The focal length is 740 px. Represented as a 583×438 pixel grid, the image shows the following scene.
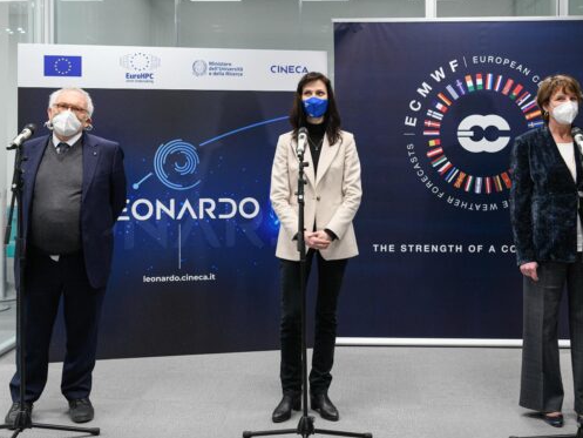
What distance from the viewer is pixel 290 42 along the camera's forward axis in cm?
573

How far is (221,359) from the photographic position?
15.4 ft

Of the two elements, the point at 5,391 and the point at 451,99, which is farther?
the point at 451,99

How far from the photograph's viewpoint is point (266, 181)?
4715mm

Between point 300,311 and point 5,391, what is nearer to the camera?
point 300,311

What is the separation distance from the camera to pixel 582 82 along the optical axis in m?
4.91

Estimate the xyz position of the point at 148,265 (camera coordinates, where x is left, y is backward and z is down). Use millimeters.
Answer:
(887, -4609, 291)

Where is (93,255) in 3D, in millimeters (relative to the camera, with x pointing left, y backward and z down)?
(923, -3463, 169)

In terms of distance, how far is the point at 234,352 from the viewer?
4808 millimetres

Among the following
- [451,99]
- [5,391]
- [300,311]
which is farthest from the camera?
[451,99]

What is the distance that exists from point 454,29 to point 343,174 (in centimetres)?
192

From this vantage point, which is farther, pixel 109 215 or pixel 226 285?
pixel 226 285

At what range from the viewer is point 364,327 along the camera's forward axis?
506 centimetres

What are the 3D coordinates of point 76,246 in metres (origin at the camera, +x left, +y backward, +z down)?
(1.00, -3.45, 0.13)

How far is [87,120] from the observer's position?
355 centimetres

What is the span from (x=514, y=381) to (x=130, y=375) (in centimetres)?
223

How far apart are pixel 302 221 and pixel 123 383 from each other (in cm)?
175

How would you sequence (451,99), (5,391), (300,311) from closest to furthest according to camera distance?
(300,311) → (5,391) → (451,99)

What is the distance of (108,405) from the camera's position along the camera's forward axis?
151 inches

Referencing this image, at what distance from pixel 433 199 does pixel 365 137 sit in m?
0.61

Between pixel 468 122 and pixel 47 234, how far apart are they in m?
2.83

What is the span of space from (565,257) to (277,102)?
2.07m

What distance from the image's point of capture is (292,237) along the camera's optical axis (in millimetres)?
3338
